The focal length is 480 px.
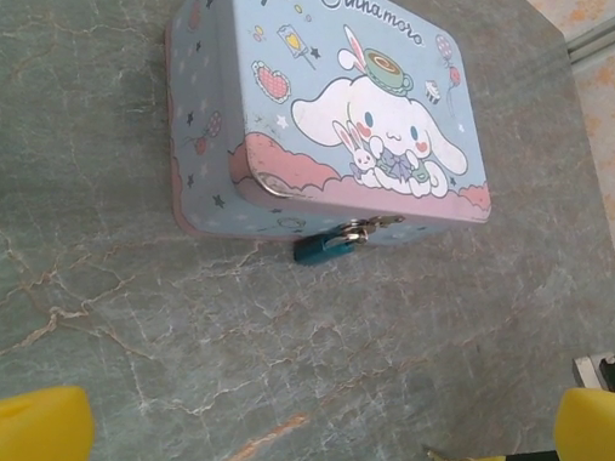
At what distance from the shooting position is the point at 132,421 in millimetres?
201

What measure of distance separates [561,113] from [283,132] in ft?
1.86

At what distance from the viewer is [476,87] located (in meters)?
0.48

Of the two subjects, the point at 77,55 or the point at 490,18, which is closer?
the point at 77,55

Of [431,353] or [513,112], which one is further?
[513,112]

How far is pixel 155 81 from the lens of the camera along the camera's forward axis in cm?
25.1

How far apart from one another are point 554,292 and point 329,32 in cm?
38.1

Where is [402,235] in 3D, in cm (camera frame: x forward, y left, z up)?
(30.3, -6.0, -0.4)

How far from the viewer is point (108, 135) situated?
0.23 metres

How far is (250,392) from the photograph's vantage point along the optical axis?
0.24 m

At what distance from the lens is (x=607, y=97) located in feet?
2.44

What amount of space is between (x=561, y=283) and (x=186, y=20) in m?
0.45

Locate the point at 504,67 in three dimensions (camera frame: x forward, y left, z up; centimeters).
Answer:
(54.4, -22.7, 18.8)

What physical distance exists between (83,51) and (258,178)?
0.399ft

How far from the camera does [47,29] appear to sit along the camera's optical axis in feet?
0.73

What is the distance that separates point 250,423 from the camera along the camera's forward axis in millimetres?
234

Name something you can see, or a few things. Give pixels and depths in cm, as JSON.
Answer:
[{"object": "padlock", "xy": [325, 248], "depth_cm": 26.0}]

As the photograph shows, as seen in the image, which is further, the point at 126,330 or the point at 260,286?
the point at 260,286
